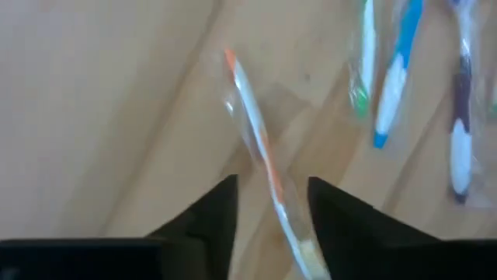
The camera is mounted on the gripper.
Q: How far away from the viewer does the orange-and-white wrapped toothbrush at (260, 144) sit?
A) 12.3 inches B) 20.2 inches C) 7.4 inches
A: C)
